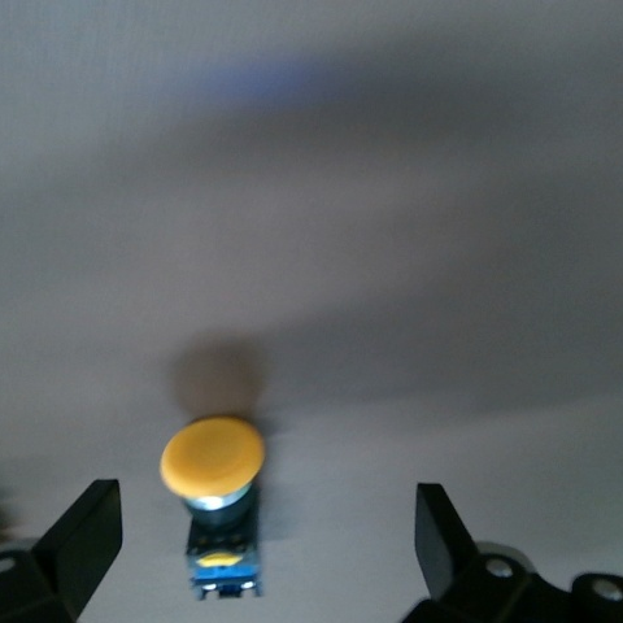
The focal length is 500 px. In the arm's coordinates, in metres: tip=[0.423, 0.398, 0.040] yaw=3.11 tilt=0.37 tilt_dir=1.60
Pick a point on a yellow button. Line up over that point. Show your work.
Yellow button: pixel (213, 457)
Spot straight below the gripper: (276, 411)
Offset right in the image ≈ -0.023 m
Offset up in the image ≈ -0.004 m
Image right, in the arm's axes = (cos(yaw), sin(yaw)) = (cos(3.11), sin(3.11)) = (-1.000, 0.032)
Image up, in the arm's axes = (-sin(yaw), cos(yaw)) = (-0.032, -1.000)
Move = offset right × image right + offset up × image up = -0.023 × (-1.000, 0.032) + (-0.004) × (-0.032, -1.000) = (0.023, 0.003) m
Goal = tip + move = (0.423, 0.398) + (0.023, 0.003) = (0.446, 0.401) m
Length of the move = √(0.023² + 0.003²) = 0.023 m
Lined up before the move (within 0.02 m)? 0.023 ≥ 0.02, so no
